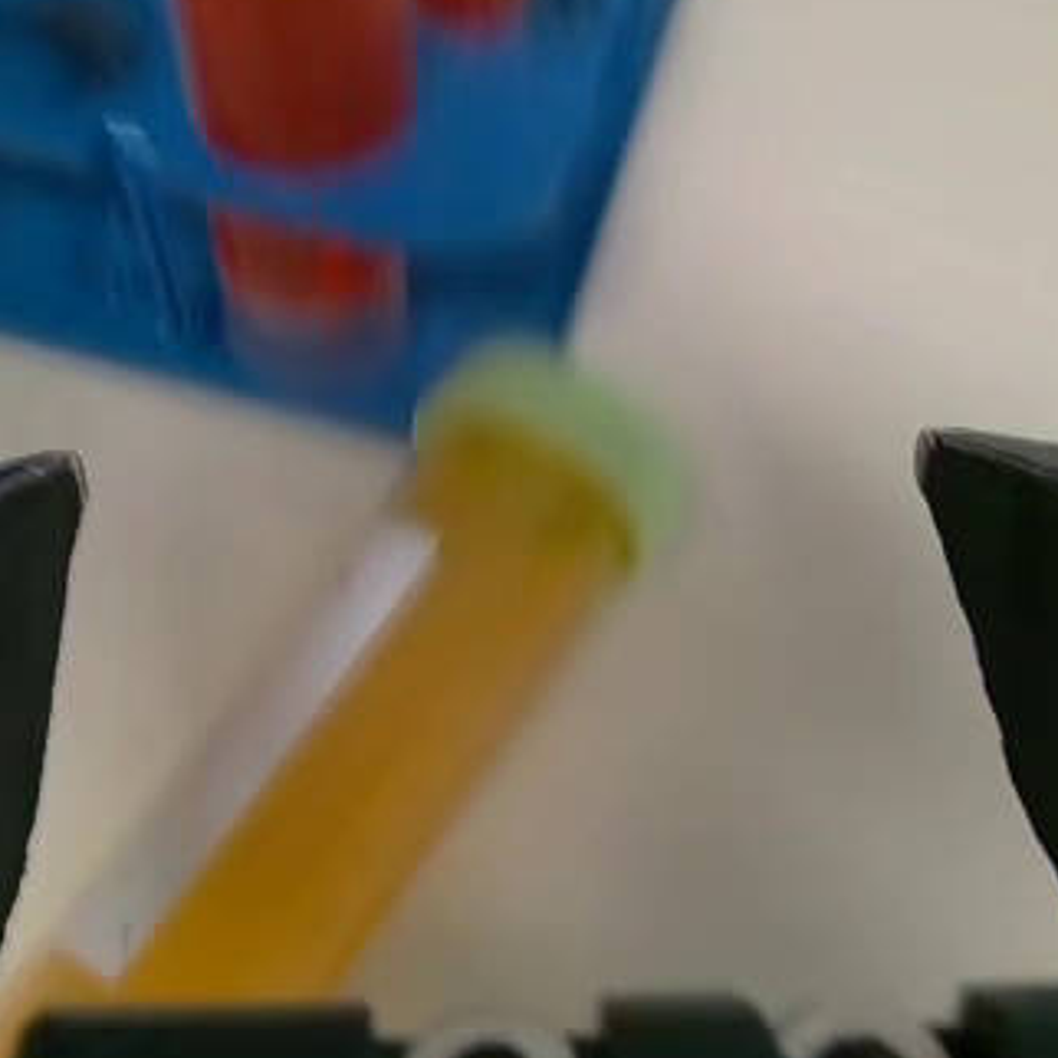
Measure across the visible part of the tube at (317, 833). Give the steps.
Real size ≈ 2.7 cm
Endpoints: (202, 750), (402, 894)
Size in pixels = √((402 − 202)² + (894 − 750)²) = 246 px
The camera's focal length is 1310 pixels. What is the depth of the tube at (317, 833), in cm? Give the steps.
Distance from the camera = focal length × real size ÷ size in pixels = 1310 × 2.7 ÷ 246 = 14.4 cm
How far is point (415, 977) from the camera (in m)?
0.14
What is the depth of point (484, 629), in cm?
14.1
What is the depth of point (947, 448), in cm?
9.9
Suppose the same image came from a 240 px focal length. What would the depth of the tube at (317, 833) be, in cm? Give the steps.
Distance from the camera = focal length × real size ÷ size in pixels = 240 × 2.7 ÷ 246 = 2.6 cm
